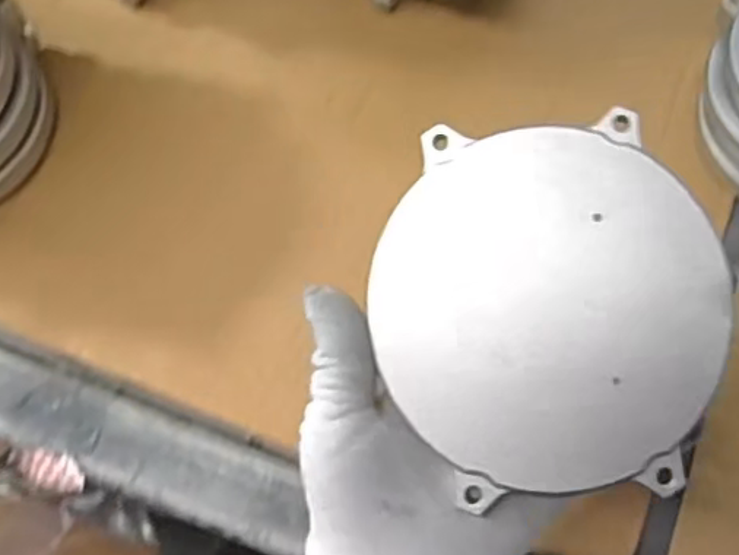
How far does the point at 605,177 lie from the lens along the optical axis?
0.294 meters

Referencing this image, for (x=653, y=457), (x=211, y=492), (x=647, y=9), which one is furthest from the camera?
(x=647, y=9)

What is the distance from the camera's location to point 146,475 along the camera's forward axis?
0.420 meters

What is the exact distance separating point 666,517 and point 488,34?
1.020ft

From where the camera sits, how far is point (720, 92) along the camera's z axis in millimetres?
439

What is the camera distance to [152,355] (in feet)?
1.473

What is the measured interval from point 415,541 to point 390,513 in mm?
15

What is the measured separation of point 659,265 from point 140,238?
0.297 metres

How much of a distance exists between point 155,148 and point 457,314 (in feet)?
0.892

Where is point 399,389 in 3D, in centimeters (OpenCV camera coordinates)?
(1.2, 4.0, 30.3)

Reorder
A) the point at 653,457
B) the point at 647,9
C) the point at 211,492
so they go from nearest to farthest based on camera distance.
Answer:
the point at 653,457
the point at 211,492
the point at 647,9

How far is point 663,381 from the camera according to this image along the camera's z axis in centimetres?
28.9

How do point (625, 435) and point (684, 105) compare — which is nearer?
point (625, 435)

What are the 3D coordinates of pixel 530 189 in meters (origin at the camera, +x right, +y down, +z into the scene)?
(0.060, -0.033, 0.297)

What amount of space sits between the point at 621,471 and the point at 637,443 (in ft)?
0.037

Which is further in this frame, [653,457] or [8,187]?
[8,187]

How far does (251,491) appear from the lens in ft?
1.351

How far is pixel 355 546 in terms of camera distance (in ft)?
0.988

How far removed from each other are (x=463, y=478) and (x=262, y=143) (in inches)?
10.55

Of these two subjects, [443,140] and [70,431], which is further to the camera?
[70,431]

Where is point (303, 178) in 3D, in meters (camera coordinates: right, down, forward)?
(-0.037, -0.058, 0.485)

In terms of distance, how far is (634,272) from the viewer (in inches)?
11.47

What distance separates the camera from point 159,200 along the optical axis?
0.487 metres
